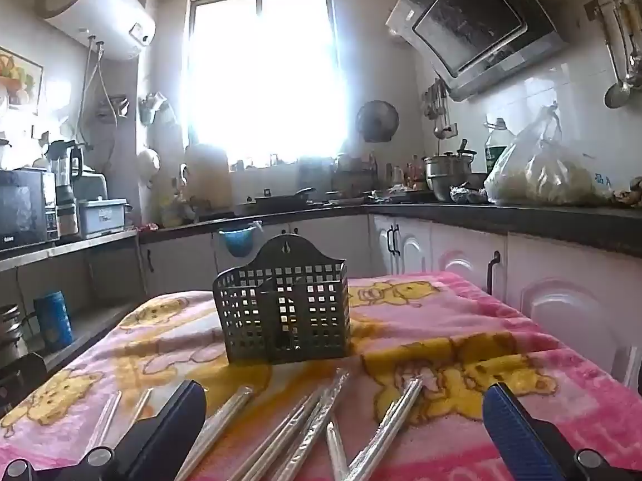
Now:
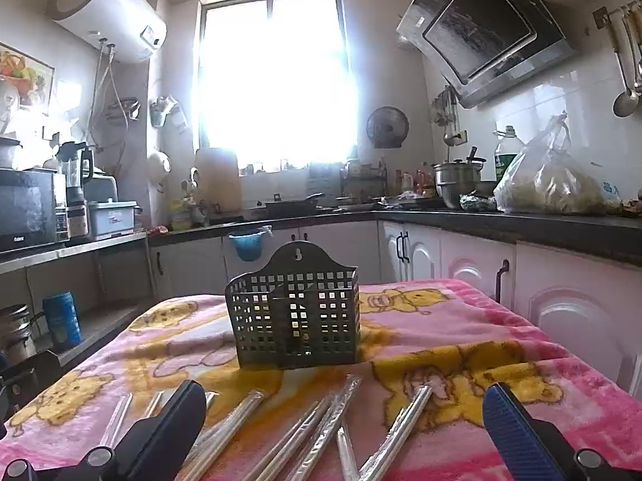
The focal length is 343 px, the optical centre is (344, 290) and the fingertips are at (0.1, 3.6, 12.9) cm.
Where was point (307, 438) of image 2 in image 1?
[296, 433]
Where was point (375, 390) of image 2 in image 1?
[365, 384]
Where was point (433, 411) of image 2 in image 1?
[424, 404]
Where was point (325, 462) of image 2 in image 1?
[314, 458]
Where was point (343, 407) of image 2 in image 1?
[333, 402]
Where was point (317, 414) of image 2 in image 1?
[306, 409]
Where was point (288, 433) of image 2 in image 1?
[276, 429]
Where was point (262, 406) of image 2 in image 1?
[251, 402]
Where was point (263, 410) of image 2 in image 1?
[252, 406]
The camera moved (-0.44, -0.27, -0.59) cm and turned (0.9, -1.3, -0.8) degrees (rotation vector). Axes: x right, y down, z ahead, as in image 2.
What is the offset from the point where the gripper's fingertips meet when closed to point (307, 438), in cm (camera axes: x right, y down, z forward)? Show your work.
In image 1: (296, 433)
Lens distortion: small
Without the rotation = (296, 433) rotated by (-0.9, 1.3, 0.8) degrees = (302, 438)
Disparity in x = 302 - 307 = -5 px, too small to triangulate
Depth by eye ≈ 30.1 cm
Right of the camera ≈ -3.5 cm
Down from the camera ≈ 14.0 cm
Offset = (right, down, depth) - fingertips = (-3.5, 14.0, 30.1) - (0.1, 3.6, 12.9) = (-3.6, 10.4, 17.2) cm
Between the fingers? no
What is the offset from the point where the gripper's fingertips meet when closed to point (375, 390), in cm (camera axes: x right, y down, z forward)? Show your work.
In image 1: (365, 384)
Lens distortion: small
Without the rotation = (365, 384) rotated by (-0.9, 1.3, 0.8) degrees = (372, 390)
Disparity in x = 372 - 375 = -3 px, too small to triangulate
Depth by eye ≈ 38.0 cm
Right of the camera ≈ 3.5 cm
Down from the camera ≈ 11.4 cm
Offset = (right, down, depth) - fingertips = (3.5, 11.4, 38.0) - (0.1, 3.6, 12.9) = (3.4, 7.8, 25.1) cm
Between the fingers? no
